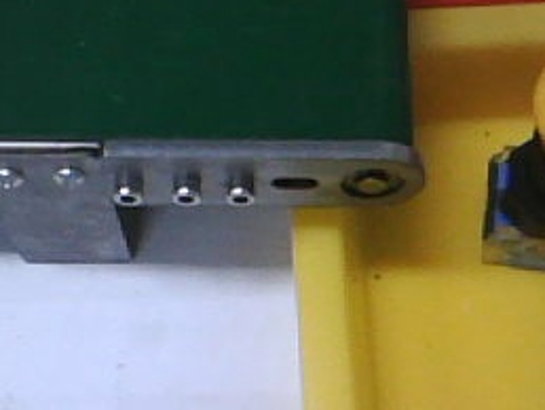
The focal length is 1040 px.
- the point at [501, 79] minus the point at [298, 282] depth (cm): 4
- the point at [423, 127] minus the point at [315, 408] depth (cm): 7
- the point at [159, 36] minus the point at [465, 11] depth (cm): -5
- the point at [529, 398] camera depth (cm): 30
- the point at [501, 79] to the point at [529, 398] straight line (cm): 10
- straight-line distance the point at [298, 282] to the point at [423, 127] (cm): 8
